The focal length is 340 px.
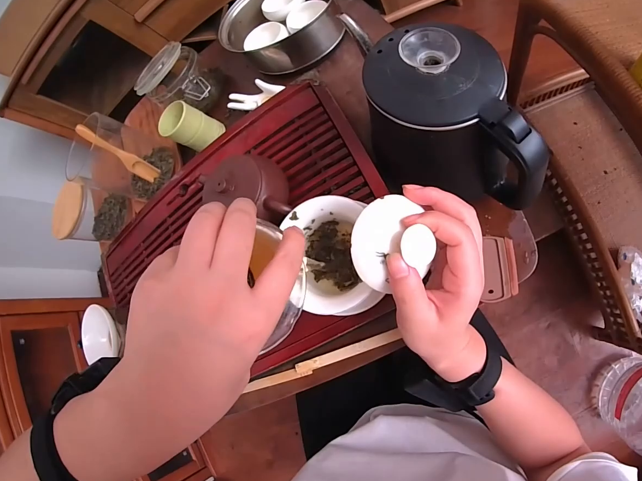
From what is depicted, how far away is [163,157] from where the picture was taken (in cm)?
47.8

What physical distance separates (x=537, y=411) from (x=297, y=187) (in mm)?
319

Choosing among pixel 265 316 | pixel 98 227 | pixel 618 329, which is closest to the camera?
pixel 265 316

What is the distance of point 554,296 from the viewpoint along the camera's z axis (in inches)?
30.09

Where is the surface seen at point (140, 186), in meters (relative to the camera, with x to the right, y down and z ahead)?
(-0.291, -0.097, 0.484)

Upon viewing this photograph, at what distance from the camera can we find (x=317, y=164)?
13.31 inches

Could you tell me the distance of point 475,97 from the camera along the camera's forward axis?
0.642ft

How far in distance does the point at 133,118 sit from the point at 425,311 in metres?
0.62

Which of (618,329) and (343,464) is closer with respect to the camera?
(343,464)

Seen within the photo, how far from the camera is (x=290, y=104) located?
0.36 meters

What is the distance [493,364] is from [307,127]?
29.4 cm

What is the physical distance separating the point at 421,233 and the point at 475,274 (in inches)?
1.79

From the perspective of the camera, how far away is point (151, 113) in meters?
0.54

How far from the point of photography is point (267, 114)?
1.212 feet

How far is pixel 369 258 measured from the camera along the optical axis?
21.1 cm

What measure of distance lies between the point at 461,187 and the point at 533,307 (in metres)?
0.71

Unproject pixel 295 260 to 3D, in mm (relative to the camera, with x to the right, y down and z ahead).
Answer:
(-15, 12, 199)

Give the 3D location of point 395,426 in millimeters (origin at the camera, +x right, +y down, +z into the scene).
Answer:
(84, 212, 336)

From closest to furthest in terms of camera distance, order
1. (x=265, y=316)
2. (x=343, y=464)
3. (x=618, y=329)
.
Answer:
(x=265, y=316), (x=343, y=464), (x=618, y=329)

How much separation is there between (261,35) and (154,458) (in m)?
0.46

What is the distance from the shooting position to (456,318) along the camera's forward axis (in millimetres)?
213

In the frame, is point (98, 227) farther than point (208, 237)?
Yes
